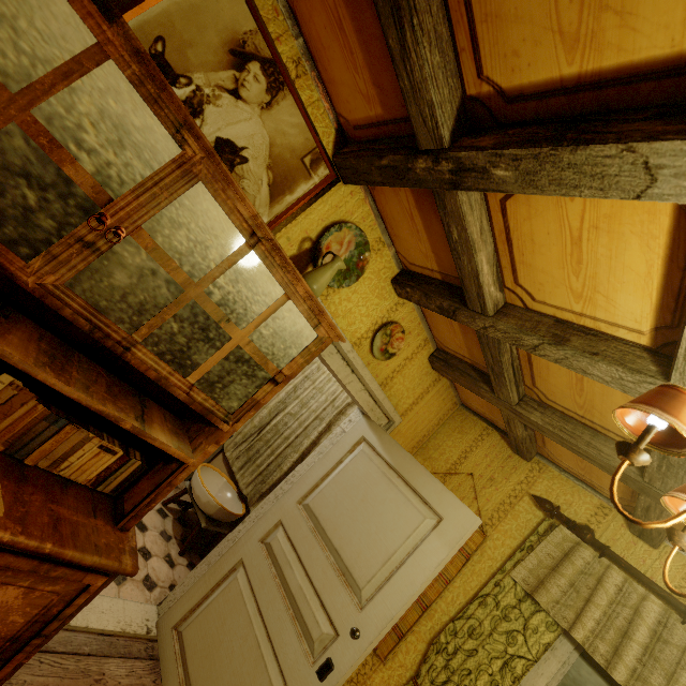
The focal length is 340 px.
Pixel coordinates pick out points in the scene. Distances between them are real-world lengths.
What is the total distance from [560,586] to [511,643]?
0.45 meters

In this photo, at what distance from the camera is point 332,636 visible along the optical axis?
190 centimetres

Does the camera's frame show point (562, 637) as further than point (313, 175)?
Yes

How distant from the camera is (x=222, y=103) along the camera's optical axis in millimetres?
1424

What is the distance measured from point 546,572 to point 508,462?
0.84 metres

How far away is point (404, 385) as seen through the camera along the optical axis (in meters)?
2.81

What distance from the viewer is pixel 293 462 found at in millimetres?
3705

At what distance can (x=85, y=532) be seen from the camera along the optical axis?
1278 millimetres

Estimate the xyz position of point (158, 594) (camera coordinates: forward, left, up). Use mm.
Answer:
(2674, 1441, -1959)

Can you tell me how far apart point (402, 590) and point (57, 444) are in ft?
5.94

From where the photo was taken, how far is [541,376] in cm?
196

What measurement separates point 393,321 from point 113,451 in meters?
1.79

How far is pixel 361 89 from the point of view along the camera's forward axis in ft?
4.74

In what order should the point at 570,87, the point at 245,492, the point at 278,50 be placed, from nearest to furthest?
the point at 570,87 → the point at 278,50 → the point at 245,492

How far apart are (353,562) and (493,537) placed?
118 centimetres

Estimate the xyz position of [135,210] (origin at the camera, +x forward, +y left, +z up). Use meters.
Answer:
(1.04, 0.63, 0.40)

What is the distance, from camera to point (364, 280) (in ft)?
7.16

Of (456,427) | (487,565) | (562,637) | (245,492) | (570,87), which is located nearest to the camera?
(570,87)

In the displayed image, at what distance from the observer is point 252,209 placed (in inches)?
46.7

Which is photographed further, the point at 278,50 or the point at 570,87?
the point at 278,50

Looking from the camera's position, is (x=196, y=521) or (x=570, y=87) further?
(x=196, y=521)

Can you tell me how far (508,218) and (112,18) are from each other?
4.43 ft

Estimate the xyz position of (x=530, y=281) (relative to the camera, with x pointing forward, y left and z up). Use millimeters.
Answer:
(1492, -814, 268)
